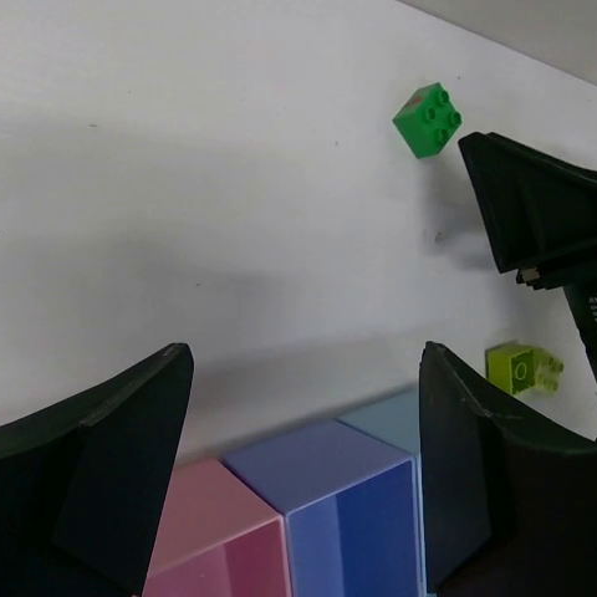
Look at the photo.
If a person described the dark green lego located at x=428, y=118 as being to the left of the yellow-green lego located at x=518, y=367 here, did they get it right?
yes
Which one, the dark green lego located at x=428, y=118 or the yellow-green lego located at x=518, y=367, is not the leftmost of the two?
the yellow-green lego
